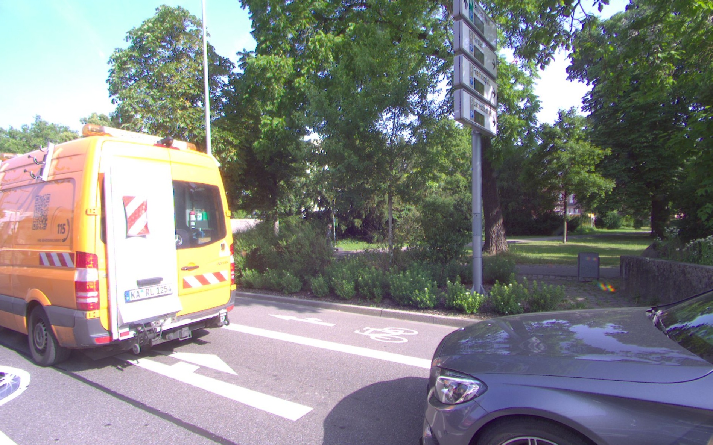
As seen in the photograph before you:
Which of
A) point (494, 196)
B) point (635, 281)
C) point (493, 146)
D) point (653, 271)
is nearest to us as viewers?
point (653, 271)

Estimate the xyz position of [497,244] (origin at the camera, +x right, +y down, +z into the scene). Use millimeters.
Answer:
(5954, 903, 15596)

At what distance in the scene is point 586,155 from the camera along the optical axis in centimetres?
2341

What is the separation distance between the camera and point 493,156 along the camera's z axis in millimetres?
13782

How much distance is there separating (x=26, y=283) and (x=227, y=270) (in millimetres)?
2277

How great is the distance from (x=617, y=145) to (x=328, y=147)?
31.3m

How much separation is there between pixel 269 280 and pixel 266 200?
1574 centimetres

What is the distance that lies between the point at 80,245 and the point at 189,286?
4.03 ft

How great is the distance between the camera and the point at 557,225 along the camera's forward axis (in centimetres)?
3736

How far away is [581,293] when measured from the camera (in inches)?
300

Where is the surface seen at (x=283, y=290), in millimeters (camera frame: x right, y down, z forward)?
(-1737, 1570, 8788)

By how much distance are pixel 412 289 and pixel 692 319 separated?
4.26m

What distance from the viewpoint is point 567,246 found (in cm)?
2341

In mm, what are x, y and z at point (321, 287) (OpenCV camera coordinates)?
(-766, 1354, 7966)

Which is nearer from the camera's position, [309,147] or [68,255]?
[68,255]

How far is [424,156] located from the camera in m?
11.0

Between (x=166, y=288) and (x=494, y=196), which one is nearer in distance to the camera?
(x=166, y=288)

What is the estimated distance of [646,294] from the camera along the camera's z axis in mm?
6692

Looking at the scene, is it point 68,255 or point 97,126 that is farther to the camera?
point 97,126

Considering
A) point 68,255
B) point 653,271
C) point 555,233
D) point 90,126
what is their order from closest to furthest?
1. point 68,255
2. point 90,126
3. point 653,271
4. point 555,233

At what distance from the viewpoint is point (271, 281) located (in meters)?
8.70

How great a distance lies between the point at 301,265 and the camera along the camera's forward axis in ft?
28.5

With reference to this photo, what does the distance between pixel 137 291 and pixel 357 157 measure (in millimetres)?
6490
